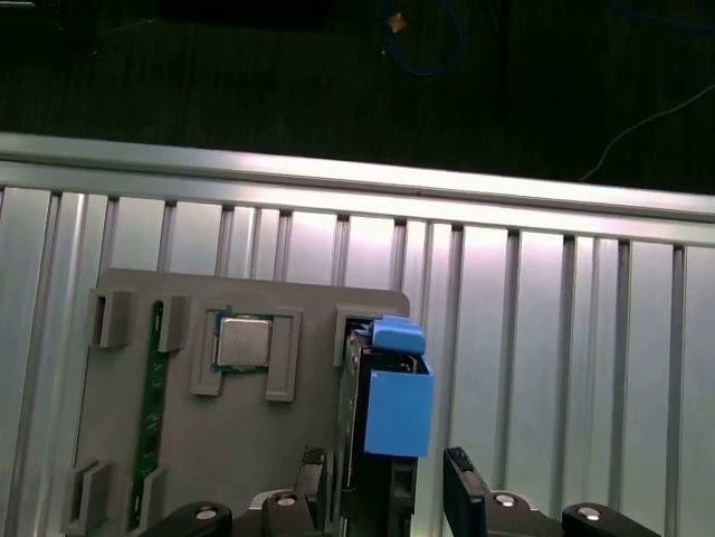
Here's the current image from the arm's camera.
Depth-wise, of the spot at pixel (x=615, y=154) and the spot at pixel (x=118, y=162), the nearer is the spot at pixel (x=118, y=162).
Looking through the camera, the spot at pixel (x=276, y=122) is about 44 inches away.
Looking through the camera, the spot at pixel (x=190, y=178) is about 12 inches away.
